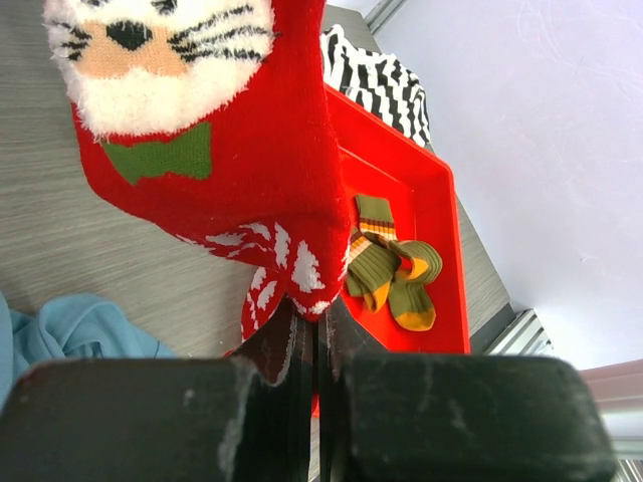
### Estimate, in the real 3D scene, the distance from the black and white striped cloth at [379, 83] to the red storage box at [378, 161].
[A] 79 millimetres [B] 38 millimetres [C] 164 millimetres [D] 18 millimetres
C

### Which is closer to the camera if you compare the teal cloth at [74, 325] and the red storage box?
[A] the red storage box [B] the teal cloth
B

